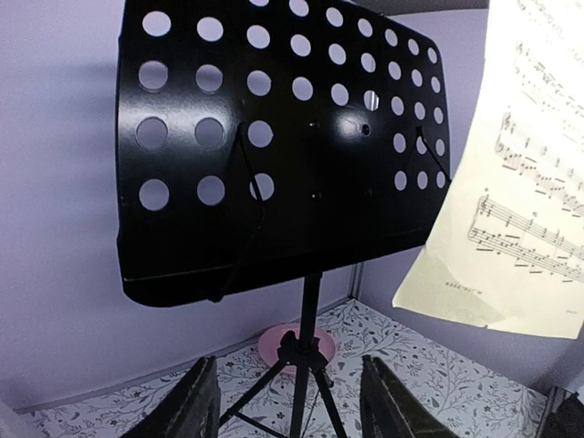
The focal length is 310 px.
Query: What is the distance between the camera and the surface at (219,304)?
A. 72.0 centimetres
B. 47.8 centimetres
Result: A
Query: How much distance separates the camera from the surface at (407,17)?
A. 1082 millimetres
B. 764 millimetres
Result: B
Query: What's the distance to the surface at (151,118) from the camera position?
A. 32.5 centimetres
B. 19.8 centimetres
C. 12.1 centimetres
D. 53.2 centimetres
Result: B
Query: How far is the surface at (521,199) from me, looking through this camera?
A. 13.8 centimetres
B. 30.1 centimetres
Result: A
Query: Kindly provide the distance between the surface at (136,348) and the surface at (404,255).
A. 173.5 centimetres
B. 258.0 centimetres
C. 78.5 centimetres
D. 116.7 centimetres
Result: C
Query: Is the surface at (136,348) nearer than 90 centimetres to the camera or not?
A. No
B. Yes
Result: B
